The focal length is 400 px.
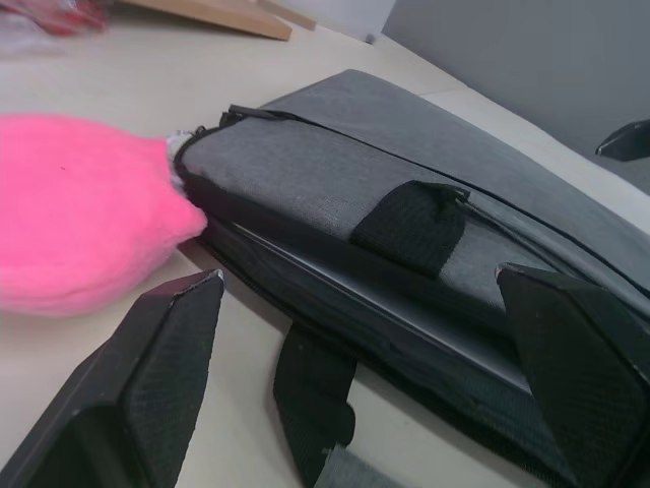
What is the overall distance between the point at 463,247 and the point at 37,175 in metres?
0.164

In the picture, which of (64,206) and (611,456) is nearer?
(611,456)

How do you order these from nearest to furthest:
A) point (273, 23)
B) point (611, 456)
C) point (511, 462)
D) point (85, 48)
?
point (611, 456) < point (511, 462) < point (85, 48) < point (273, 23)

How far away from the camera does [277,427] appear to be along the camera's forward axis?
14.1 centimetres

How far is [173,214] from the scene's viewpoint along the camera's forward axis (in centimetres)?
15.3

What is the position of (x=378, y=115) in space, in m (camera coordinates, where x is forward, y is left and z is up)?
(0.281, -0.037, 0.090)

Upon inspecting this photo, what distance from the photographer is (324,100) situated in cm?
27.8

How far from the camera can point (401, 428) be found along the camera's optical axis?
15.7cm

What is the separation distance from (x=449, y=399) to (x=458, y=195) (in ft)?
0.308

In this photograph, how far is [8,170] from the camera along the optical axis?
0.130 metres

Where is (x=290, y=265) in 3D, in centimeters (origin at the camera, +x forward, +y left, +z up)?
(17.6, 1.5, -1.0)

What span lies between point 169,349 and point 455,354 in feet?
0.437

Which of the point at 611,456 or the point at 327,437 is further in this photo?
the point at 327,437

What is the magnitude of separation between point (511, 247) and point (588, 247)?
60mm

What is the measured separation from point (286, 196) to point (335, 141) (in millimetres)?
63

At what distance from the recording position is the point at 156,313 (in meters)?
0.069

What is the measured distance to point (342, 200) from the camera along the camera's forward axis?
0.181 meters

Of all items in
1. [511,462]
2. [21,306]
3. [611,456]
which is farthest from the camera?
[511,462]

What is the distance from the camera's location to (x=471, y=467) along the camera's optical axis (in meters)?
0.155

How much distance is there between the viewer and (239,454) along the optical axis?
12.8 cm

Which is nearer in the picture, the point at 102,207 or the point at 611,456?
the point at 611,456

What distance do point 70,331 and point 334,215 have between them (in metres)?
0.107

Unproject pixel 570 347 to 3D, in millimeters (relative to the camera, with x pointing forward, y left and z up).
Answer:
(71, -44, -18)
